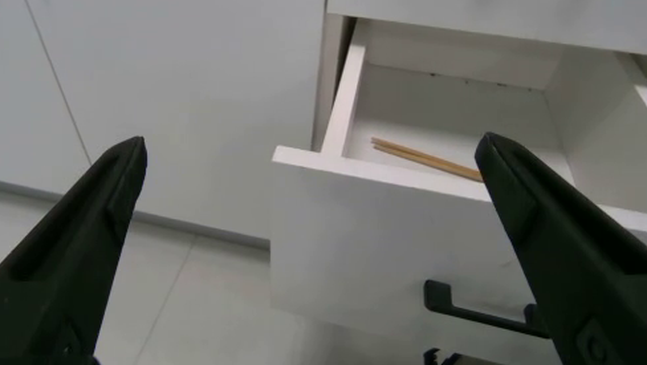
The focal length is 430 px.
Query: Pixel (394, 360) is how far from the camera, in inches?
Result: It's 29.1 inches away.
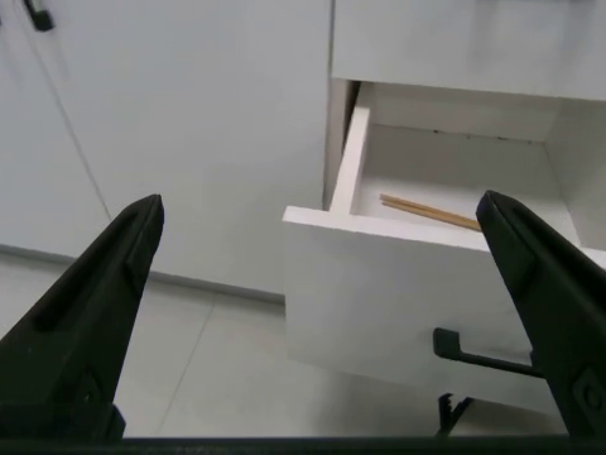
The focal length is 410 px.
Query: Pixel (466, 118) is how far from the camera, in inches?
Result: It's 27.0 inches away.
